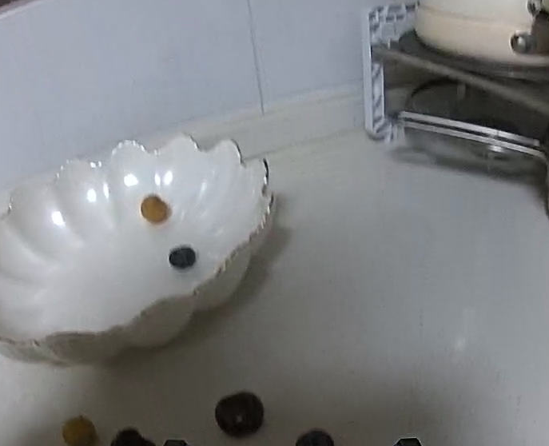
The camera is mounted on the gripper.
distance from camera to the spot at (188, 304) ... 30 cm
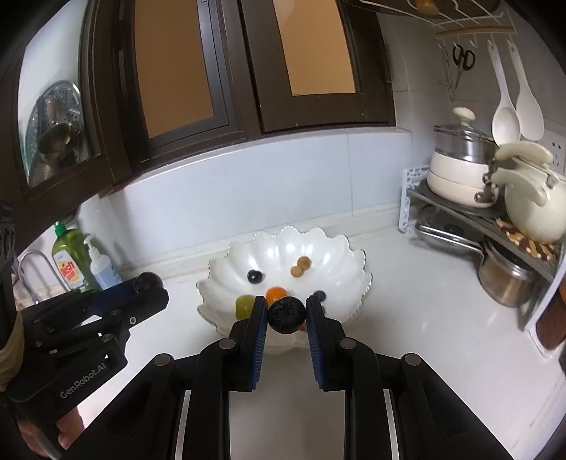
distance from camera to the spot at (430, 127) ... 42 cm
